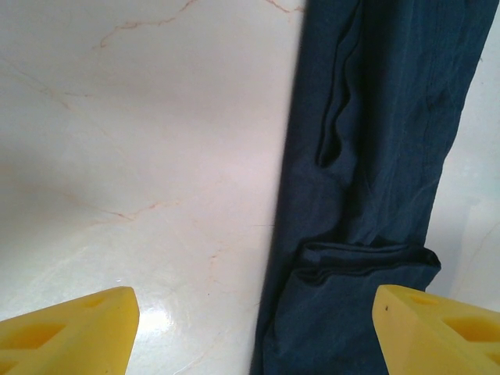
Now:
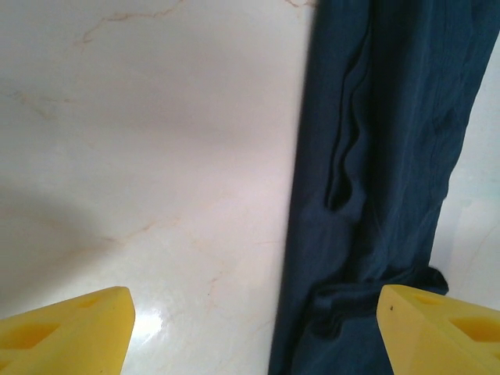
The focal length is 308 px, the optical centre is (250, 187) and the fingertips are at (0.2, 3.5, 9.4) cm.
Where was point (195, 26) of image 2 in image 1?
[195, 31]
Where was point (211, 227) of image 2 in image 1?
[210, 208]
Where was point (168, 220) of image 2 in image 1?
[171, 200]
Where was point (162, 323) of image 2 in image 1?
[165, 294]
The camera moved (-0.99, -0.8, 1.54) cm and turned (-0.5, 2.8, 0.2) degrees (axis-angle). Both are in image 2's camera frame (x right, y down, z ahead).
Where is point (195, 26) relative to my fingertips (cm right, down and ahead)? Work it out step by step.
Match in image 1: (195, 31)
Lens distortion: small
Corrected for the turn = (195, 31) rotated by (0.5, -2.8, -0.2) degrees = (178, 26)
Parallax in x = 178 - 195 = -17 px
Pixels from centre = 178 - 250 = -72 px
Depth = (focal length * move right - pixels from centre * move ahead) / parallax = (308 * (-0.99) - (-72) * 1.54) / (-17) = (-304.92 - (-110.88)) / (-17) = -194.04 / (-17) = 11.4 cm
Right of the camera = (x - centre x) * depth / focal length = (195 - 250) * 11.4 / 308 = -2.0 cm
Down from the camera = (y - centre y) * depth / focal length = (26 - 187) * 11.4 / 308 = -6.0 cm
From the fingertips = (right, down, depth) - fingertips = (-2.0, -6.0, 11.4) - (0.2, 3.5, 9.4) = (-2.2, -9.5, 2.0) cm
Would the fingertips close on that exact spot? no
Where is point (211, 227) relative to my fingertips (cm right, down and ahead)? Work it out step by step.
Match in image 1: (210, 208)
Lens distortion: small
Corrected for the turn = (210, 208) rotated by (0.5, -2.8, -0.2) degrees = (195, 206)
Parallax in y = 206 - 227 = -21 px
Pixels from centre = 206 - 187 = 19 px
Depth = (focal length * move down - pixels from centre * move ahead) / parallax = (308 * (-0.8) - 19 * 1.54) / (-21) = (-246.4 - 29.26) / (-21) = -275.66 / (-21) = 13.1 cm
Right of the camera = (x - centre x) * depth / focal length = (211 - 250) * 13.1 / 308 = -1.7 cm
Down from the camera = (y - centre y) * depth / focal length = (227 - 187) * 13.1 / 308 = 1.7 cm
From the fingertips = (right, down, depth) - fingertips = (-1.7, 1.7, 13.1) - (0.2, 3.5, 9.4) = (-1.9, -1.8, 3.7) cm
Would the fingertips close on that exact spot? no
